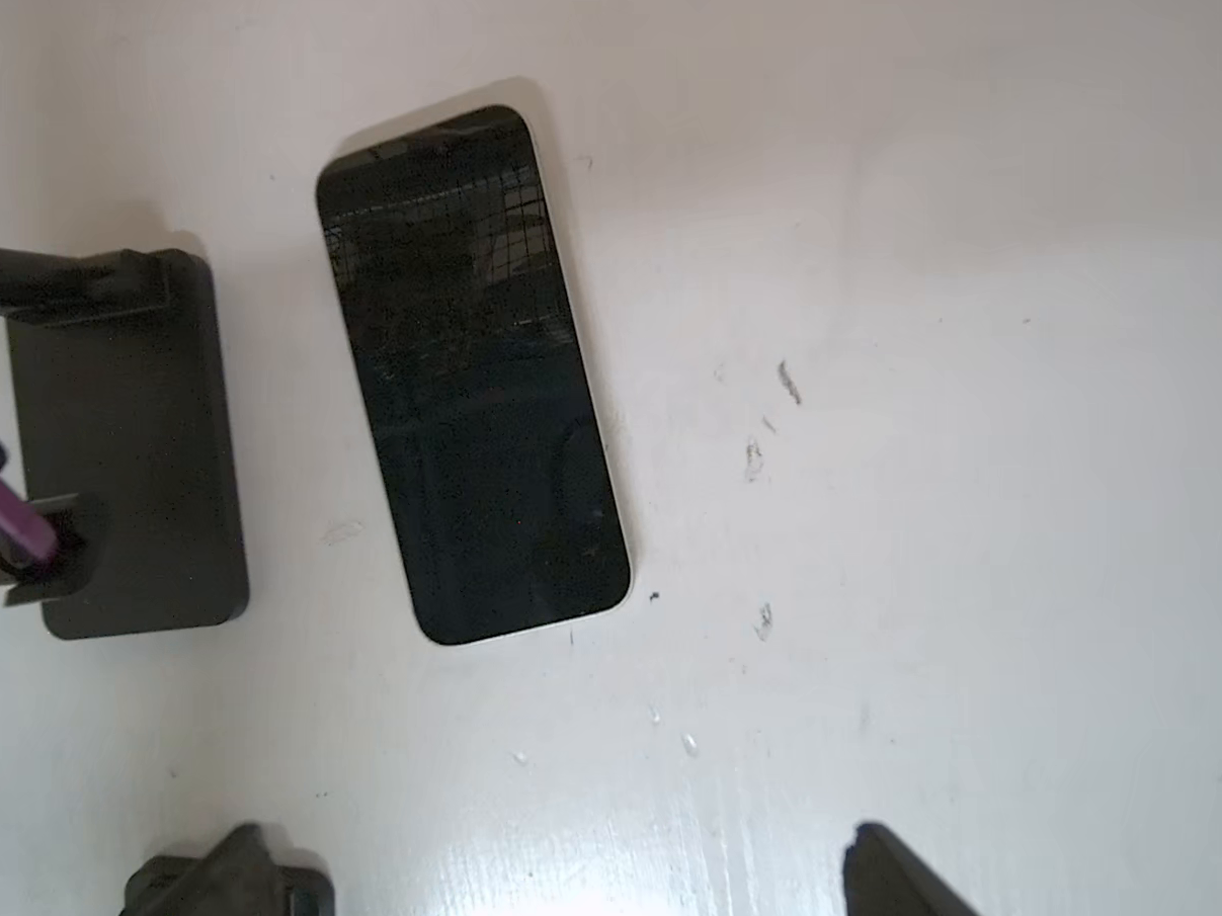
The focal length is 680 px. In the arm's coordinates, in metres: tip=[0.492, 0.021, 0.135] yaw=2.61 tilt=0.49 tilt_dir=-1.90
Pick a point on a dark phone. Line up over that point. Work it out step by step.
Dark phone: pixel (431, 206)
Going straight down, the gripper lands at: (594, 649)
Error right in the image ≈ -0.048 m
Error up in the image ≈ 0.127 m
Image right, in the arm's axes = (cos(yaw), sin(yaw)) = (cos(2.61), sin(2.61)) = (-0.862, 0.507)
Image up, in the arm's axes = (-sin(yaw), cos(yaw)) = (-0.507, -0.862)
Move = error right × image right + error up × image up = -0.048 × (-0.862, 0.507) + 0.127 × (-0.507, -0.862) = (-0.023, -0.134) m
New position = tip + move = (0.492, 0.021) + (-0.023, -0.134) = (0.469, -0.113) m
Length of the move = √((-0.023)² + (-0.134)²) = 0.136 m
Lined up before the move (within 0.02 m)? 0.136 ≥ 0.02, so no
